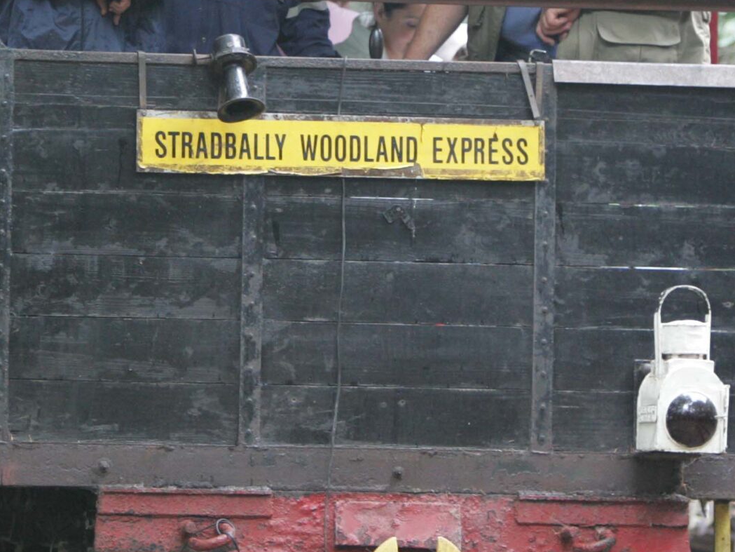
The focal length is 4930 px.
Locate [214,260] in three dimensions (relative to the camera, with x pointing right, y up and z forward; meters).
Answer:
(-0.39, 0.04, 12.50)

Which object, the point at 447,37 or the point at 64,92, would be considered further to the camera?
the point at 447,37

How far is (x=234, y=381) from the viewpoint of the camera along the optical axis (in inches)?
492

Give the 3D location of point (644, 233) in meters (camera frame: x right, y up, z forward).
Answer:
(0.73, 0.11, 12.91)

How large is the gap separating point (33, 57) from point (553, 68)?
1.41m

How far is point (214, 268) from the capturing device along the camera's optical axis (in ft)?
41.0

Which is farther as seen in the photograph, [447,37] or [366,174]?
[447,37]

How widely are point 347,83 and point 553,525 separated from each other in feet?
4.14

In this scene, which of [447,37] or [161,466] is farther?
[447,37]

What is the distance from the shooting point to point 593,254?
12.9m

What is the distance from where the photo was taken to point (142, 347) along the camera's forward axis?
12405mm

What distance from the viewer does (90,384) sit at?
12.3 metres

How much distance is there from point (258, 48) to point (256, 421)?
7.66 ft

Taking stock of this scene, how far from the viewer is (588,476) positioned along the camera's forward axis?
12831 mm

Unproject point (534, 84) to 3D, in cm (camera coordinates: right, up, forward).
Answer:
(44, 50, 1288)

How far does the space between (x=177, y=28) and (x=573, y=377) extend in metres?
1.94

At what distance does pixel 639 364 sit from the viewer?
42.3 feet

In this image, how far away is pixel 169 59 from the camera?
12437 mm

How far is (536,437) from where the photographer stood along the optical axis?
41.9 feet

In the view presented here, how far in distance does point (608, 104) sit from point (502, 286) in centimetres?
58

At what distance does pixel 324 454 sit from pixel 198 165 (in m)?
0.81
